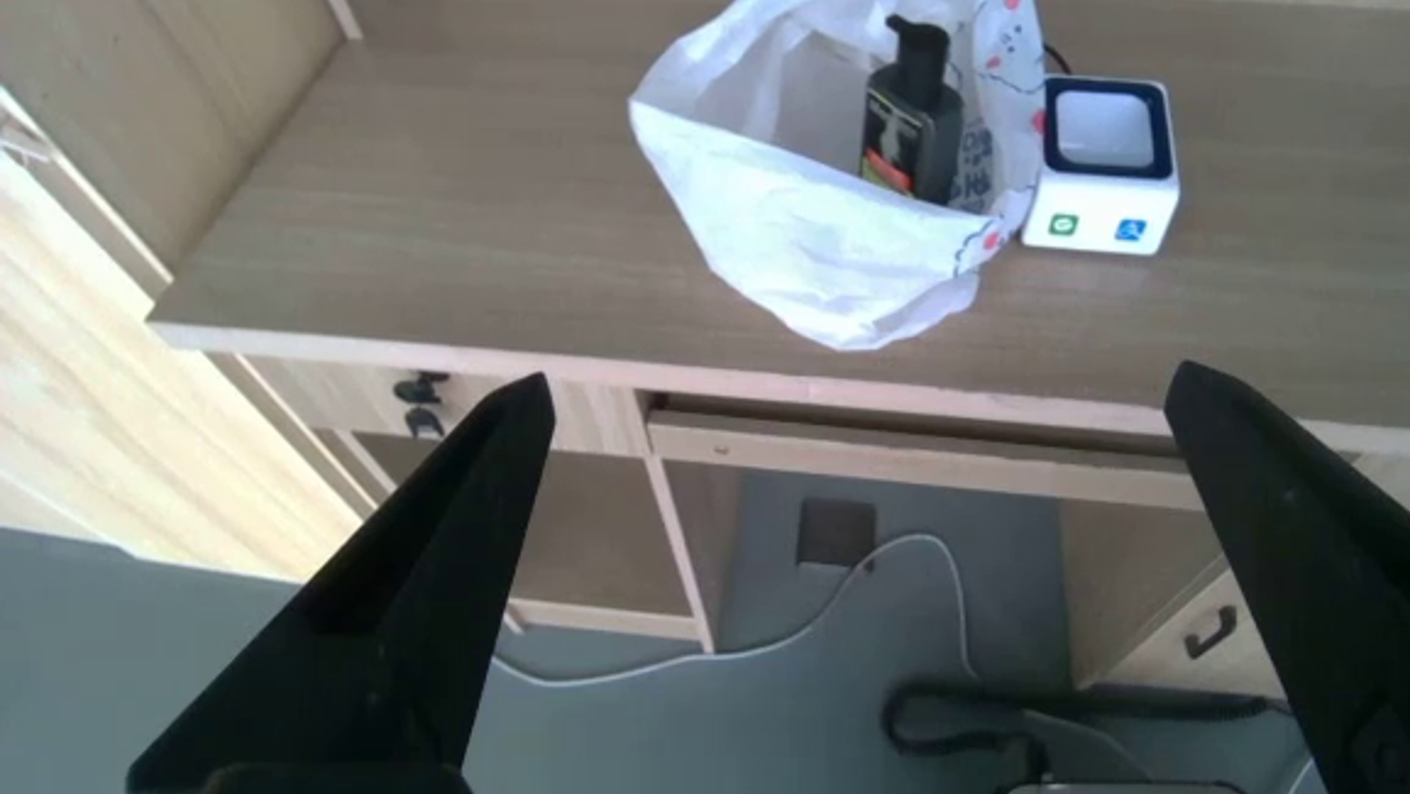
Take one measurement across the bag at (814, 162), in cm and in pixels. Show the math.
True size ~ 24.2 cm
Edge pixels: (651, 162), (1039, 162)
Size in the image = 1039 - 651 = 388 px
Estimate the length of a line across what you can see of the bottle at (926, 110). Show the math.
True size ~ 6.0 cm
Edge pixels: (868, 103), (960, 115)
Size in the image = sqrt((960 - 868)**2 + (115 - 103)**2) = 93 px
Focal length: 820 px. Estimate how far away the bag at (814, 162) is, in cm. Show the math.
Distance = focal length * true size / size in the image = 820 * 24.2 / 388 = 51.1 cm
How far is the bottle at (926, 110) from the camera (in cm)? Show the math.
Distance = focal length * true size / size in the image = 820 * 6.0 / 93 = 52.9 cm
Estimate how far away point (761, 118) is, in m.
0.599
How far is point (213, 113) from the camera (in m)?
0.593
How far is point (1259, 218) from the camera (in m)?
0.591
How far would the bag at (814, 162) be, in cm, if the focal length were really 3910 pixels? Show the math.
Distance = focal length * true size / size in the image = 3910 * 24.2 / 388 = 243.9 cm
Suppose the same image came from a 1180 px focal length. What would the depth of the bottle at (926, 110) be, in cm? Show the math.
Distance = focal length * true size / size in the image = 1180 * 6.0 / 93 = 76.1 cm
